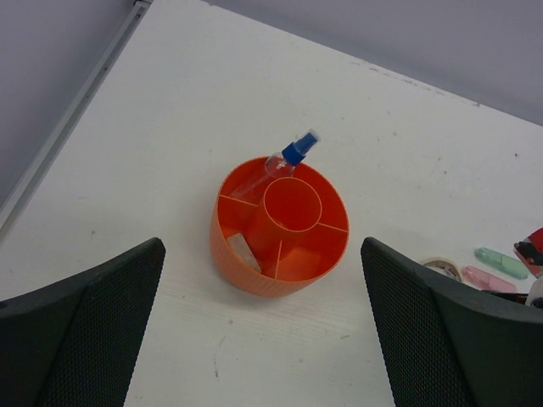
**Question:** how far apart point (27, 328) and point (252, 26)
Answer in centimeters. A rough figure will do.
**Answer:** Estimated: 64 cm.

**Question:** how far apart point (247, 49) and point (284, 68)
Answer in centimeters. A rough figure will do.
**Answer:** Estimated: 7 cm.

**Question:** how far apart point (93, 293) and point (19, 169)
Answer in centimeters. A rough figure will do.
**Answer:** Estimated: 42 cm.

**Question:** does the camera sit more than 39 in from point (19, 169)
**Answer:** No

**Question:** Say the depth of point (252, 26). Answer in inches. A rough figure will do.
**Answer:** Close to 24 in.

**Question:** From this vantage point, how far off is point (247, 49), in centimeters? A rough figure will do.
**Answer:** Looks like 58 cm.

